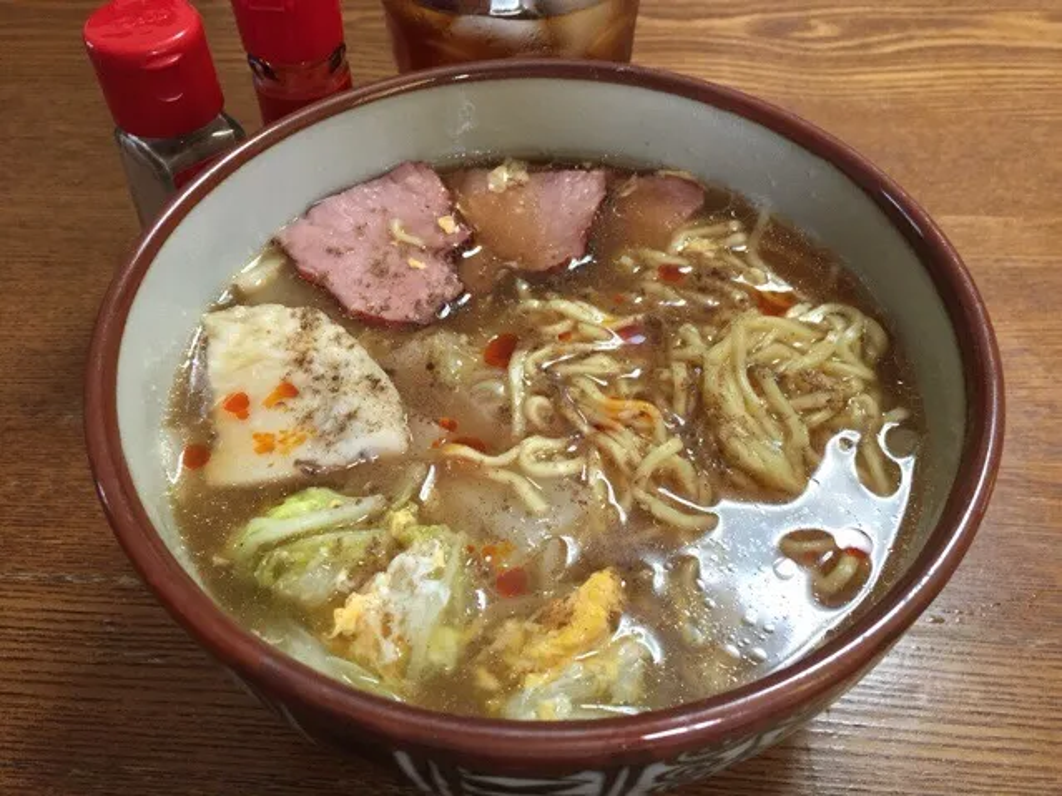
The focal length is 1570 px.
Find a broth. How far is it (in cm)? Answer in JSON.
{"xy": [594, 517], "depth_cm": 36.0}
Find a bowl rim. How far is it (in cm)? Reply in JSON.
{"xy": [597, 732], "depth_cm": 28.5}
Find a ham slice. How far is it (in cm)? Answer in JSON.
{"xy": [383, 246], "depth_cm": 41.3}
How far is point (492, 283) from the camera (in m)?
0.412
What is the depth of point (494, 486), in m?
0.365
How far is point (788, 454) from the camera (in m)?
0.370
